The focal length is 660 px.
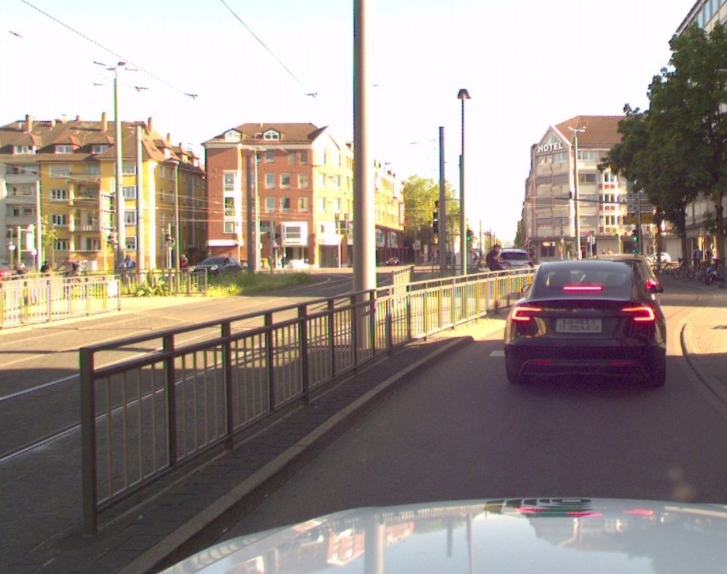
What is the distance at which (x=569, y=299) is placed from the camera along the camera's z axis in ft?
21.9

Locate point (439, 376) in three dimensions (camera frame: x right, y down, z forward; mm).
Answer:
(1023, 1092, 8161)

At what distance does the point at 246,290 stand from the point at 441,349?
61.6ft

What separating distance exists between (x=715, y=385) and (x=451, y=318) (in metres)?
5.55

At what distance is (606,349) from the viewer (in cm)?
648

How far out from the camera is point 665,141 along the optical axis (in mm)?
27387

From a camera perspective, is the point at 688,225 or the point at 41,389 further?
the point at 688,225

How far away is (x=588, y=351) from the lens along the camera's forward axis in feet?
21.5

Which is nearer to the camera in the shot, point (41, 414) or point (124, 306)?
point (41, 414)

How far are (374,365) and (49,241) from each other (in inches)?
3188

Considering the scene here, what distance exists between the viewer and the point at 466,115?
13.0 m

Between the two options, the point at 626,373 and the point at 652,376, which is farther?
the point at 652,376

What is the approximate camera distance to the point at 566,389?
22.2ft

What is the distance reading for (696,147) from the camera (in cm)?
2536

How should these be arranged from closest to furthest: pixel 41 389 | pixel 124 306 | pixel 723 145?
pixel 41 389
pixel 124 306
pixel 723 145

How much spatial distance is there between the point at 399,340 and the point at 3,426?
179 inches

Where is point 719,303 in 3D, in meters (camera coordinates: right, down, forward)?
(9.74, 0.52, 16.18)

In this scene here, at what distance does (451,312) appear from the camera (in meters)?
11.6

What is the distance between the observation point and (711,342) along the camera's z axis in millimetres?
9521

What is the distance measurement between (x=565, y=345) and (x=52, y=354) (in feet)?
26.5

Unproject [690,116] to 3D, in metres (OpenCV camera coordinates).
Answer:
(14.64, -7.51, 26.40)

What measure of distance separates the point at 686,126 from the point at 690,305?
12.2 metres

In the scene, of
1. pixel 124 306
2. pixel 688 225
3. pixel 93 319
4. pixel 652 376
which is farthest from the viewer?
pixel 688 225
